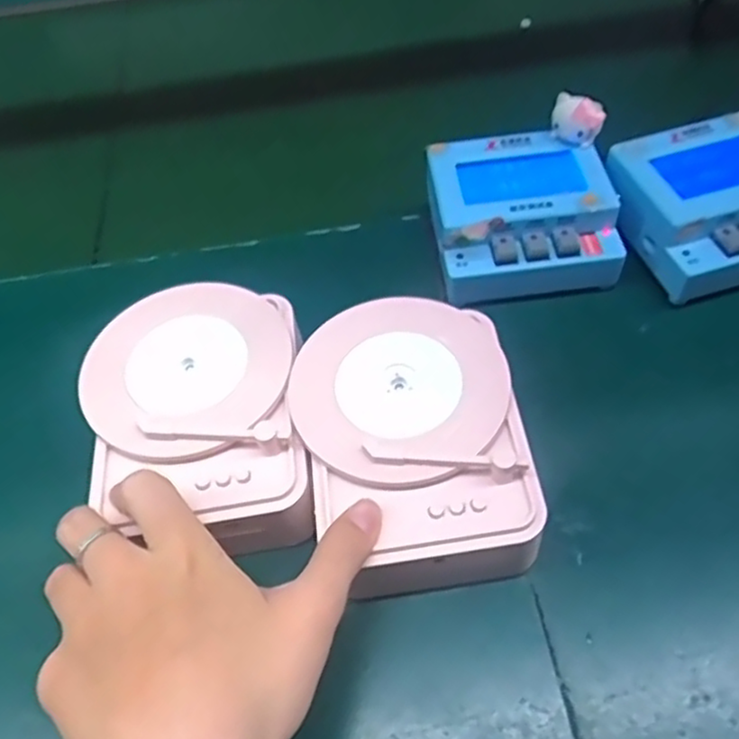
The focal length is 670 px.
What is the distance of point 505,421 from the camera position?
0.30 metres

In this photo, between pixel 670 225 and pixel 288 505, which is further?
pixel 670 225

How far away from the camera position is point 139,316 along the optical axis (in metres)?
0.34

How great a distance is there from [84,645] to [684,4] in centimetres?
60.9

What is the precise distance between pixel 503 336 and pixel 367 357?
0.530 ft

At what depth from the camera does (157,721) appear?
197 millimetres

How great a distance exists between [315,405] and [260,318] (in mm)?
62

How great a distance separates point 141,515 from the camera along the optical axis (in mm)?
265

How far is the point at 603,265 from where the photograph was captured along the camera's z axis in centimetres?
37.8

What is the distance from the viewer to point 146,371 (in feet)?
1.09

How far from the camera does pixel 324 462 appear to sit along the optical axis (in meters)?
0.30

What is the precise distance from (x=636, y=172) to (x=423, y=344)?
17.8cm

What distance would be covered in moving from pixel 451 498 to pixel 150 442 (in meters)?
0.14

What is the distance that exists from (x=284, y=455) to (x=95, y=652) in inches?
4.27

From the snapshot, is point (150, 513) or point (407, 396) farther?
point (407, 396)

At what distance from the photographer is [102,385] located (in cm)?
32.5

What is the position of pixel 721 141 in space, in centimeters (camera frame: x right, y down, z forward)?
(21.0, -13.7, 39.6)

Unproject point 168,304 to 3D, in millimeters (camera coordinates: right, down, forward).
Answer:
(-103, -34, 349)

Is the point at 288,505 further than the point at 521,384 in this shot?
No

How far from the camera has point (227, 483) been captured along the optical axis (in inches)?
11.80

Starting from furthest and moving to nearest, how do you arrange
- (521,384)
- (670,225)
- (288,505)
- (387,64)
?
1. (387,64)
2. (521,384)
3. (670,225)
4. (288,505)

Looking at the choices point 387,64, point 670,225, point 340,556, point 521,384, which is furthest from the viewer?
point 387,64

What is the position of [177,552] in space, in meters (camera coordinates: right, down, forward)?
(-0.073, 0.069, 0.256)
